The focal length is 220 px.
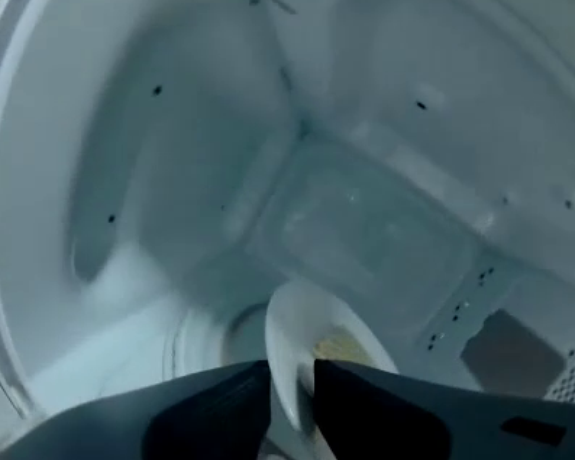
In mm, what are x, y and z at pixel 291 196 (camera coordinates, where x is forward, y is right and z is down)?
(250, 5, -39)

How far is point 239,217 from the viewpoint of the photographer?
0.698 feet

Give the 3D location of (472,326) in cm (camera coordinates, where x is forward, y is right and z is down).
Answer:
(19.5, 22.0, 10.8)

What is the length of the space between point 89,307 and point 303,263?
0.21 meters

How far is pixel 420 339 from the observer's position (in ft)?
0.81

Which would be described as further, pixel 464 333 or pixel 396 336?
pixel 396 336

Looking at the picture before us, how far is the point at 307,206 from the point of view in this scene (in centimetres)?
25.2

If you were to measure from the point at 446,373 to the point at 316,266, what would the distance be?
20.7 cm

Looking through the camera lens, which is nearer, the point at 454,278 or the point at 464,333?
the point at 464,333

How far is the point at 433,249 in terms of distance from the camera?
0.24m

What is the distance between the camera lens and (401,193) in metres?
0.24

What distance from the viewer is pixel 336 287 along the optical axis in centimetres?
25.8

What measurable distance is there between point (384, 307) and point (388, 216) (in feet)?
0.38

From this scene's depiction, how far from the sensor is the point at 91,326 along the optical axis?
0.09 metres

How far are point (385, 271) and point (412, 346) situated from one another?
4.58 inches

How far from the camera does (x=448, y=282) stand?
9.50 inches
